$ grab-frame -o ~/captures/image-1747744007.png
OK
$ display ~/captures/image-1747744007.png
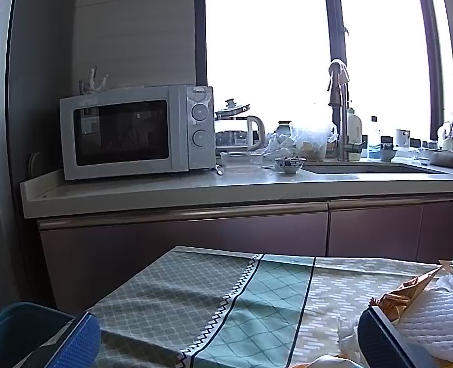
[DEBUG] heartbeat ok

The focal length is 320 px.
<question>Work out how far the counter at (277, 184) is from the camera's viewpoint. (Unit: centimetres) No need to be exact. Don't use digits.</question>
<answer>Seventy-six centimetres.</answer>
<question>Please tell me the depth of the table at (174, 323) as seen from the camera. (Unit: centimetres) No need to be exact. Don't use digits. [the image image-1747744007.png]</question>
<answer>Thirty-three centimetres.</answer>
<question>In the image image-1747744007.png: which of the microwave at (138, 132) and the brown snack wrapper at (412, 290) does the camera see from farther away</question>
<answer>The microwave.</answer>
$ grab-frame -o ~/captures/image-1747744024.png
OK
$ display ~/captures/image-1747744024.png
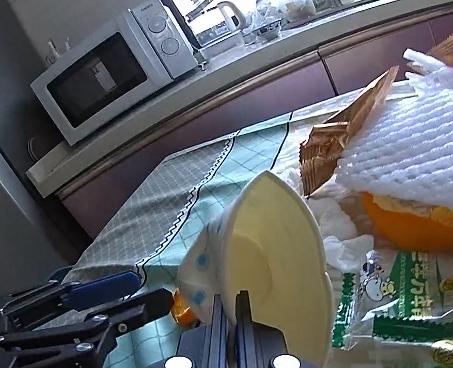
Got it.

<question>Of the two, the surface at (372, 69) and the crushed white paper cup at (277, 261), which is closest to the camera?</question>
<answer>The crushed white paper cup at (277, 261).</answer>
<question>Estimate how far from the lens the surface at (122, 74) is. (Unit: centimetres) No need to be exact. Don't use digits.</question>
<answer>Eighty-two centimetres.</answer>
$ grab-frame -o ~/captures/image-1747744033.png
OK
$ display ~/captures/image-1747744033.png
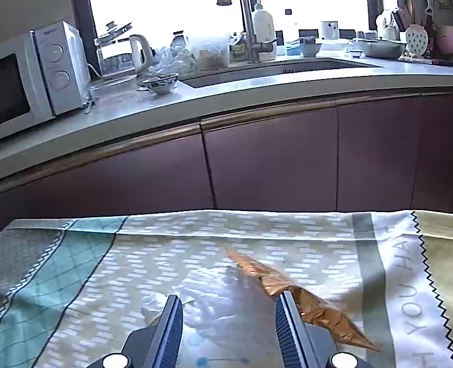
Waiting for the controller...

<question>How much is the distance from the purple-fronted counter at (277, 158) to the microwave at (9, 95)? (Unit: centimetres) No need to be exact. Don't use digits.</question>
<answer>Seventy-one centimetres.</answer>
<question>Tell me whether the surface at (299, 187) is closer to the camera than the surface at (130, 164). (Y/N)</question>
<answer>N.</answer>
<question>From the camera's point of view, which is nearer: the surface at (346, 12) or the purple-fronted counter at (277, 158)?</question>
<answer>The purple-fronted counter at (277, 158).</answer>
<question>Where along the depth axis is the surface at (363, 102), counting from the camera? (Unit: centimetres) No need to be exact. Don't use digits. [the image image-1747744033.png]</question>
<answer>Seventy-eight centimetres.</answer>
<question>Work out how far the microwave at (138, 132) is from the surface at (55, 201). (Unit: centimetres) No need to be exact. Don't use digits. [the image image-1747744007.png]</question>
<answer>Thirty-one centimetres.</answer>
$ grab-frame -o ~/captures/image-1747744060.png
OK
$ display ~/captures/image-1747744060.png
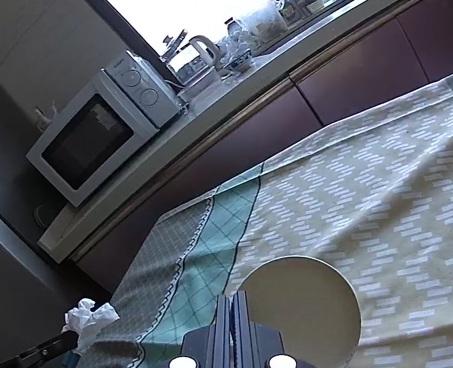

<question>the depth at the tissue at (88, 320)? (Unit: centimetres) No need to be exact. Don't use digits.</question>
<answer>Twenty-six centimetres.</answer>
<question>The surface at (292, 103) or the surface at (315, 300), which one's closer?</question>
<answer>The surface at (315, 300).</answer>
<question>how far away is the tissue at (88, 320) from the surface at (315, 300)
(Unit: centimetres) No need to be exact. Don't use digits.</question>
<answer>Twenty-two centimetres.</answer>
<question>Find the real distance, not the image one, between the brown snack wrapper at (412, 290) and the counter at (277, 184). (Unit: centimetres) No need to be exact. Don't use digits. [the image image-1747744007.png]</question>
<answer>Fifty-two centimetres.</answer>
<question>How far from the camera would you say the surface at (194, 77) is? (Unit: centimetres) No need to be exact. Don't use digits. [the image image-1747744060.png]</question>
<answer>One hundred nine centimetres.</answer>
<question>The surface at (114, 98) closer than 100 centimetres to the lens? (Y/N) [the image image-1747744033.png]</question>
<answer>Y.</answer>
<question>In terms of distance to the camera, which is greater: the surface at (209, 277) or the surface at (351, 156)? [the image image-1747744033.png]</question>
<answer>The surface at (351, 156).</answer>
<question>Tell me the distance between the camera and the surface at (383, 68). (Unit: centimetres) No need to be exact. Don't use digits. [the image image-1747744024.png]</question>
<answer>Sixty-eight centimetres.</answer>
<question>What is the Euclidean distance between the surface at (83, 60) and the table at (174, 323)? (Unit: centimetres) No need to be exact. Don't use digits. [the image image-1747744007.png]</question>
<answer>One hundred seventeen centimetres.</answer>
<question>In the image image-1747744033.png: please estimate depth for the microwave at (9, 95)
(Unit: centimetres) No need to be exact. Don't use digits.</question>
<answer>Sixty-six centimetres.</answer>
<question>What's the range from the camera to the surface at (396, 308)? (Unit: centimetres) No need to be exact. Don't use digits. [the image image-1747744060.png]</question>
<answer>Sixteen centimetres.</answer>
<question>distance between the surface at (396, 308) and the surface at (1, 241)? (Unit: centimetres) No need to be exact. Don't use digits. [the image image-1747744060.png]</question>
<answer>Eighty-three centimetres.</answer>
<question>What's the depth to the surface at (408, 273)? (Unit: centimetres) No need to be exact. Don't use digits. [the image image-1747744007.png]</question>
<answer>Forty-one centimetres.</answer>
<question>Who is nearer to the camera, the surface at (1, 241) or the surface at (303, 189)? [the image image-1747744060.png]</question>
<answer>The surface at (303, 189).</answer>
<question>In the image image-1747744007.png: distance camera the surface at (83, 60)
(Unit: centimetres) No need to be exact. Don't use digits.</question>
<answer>One hundred thirteen centimetres.</answer>
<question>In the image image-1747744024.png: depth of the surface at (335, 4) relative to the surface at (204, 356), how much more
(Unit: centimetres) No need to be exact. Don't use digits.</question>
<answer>Ninety-seven centimetres.</answer>
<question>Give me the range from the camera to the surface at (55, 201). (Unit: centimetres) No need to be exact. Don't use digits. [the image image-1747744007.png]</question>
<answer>Sixty-six centimetres.</answer>
